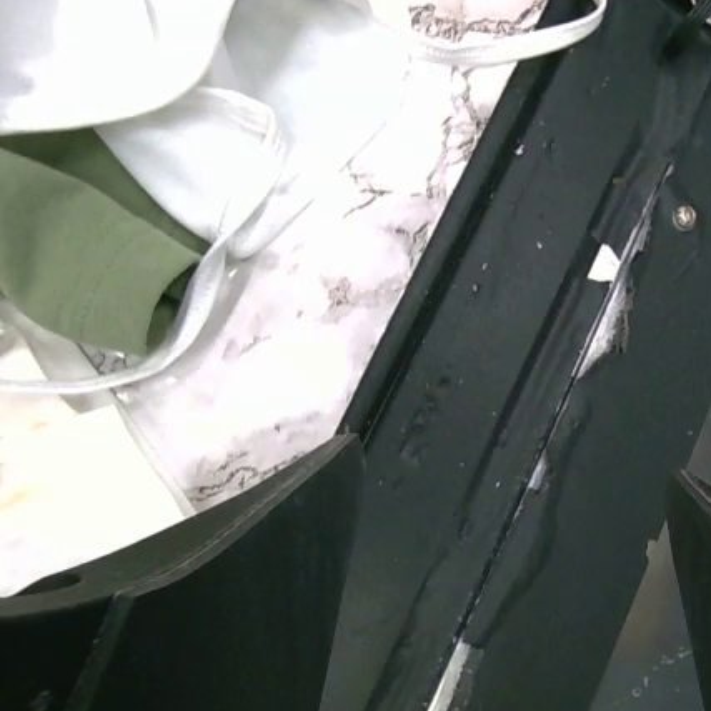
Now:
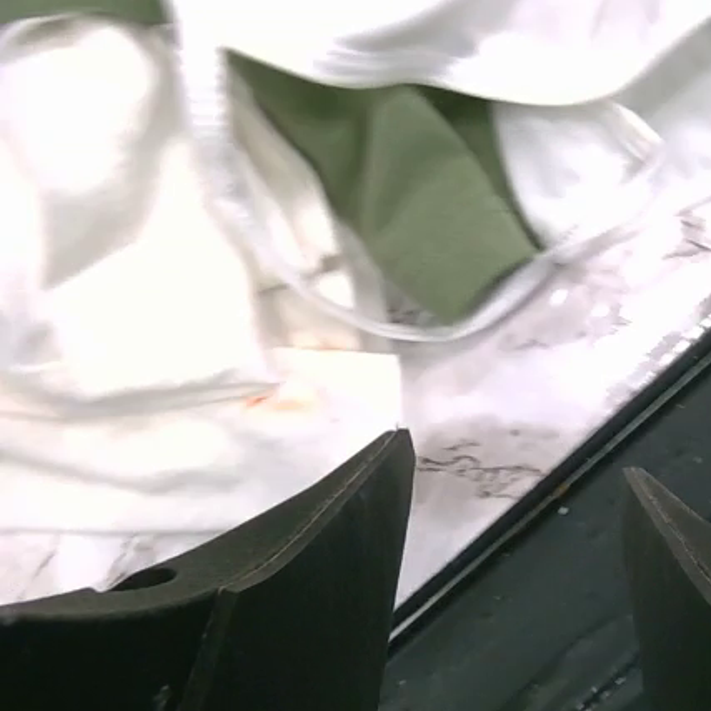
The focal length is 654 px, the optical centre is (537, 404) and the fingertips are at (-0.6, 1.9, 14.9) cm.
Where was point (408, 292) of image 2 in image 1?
[84, 340]
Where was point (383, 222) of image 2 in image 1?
[23, 282]
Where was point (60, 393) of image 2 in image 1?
out of view
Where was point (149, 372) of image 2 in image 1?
out of view
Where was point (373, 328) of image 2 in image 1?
[73, 389]
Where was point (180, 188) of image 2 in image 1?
out of view
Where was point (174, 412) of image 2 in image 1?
out of view
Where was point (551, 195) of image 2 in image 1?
[197, 196]
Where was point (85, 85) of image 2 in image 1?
out of view
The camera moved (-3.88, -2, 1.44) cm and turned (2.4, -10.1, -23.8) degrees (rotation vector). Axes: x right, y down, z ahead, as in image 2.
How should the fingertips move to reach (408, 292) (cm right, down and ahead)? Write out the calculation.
Match in image 1: (84, 340)
Lens distortion: small
Without the rotation = (84, 340) rotated by (-2.4, 10.1, 23.8) degrees = (288, 234)
Parallax in x = 288 - 408 = -120 px
Pixels from centre = 288 - 537 = -249 px
Depth = (focal length * move right - pixels from centre * move ahead) / parallax = (654 * (-3.88) - (-249) * 1.44) / (-120) = (-2537.52 - (-358.56)) / (-120) = -2178.96 / (-120) = 18.2 cm
Right of the camera = (x - centre x) * depth / focal length = (408 - 537) * 18.2 / 654 = -3.6 cm
Down from the camera = (y - centre y) * depth / focal length = (292 - 404) * 18.2 / 654 = -3.1 cm
From the fingertips = (right, down, depth) - fingertips = (-3.6, -3.1, 18.2) - (-0.6, 1.9, 14.9) = (-3.0, -5.0, 3.3) cm
Between the fingers? no
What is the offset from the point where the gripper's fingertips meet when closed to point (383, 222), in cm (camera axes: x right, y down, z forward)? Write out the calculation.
Match in image 1: (23, 282)
Lens distortion: small
Without the rotation = (23, 282) rotated by (-2.4, 10.1, 23.8) degrees = (264, 168)
Parallax in x = 264 - 383 = -119 px
Pixels from centre = 264 - 537 = -273 px
Depth = (focal length * move right - pixels from centre * move ahead) / parallax = (654 * (-3.88) - (-273) * 1.44) / (-119) = (-2537.52 - (-393.12)) / (-119) = -2144.4 / (-119) = 18.0 cm
Right of the camera = (x - centre x) * depth / focal length = (383 - 537) * 18.0 / 654 = -4.2 cm
Down from the camera = (y - centre y) * depth / focal length = (222 - 404) * 18.0 / 654 = -5.0 cm
From the fingertips = (right, down, depth) - fingertips = (-4.2, -5.0, 18.0) - (-0.6, 1.9, 14.9) = (-3.6, -6.9, 3.1) cm
Between the fingers? no
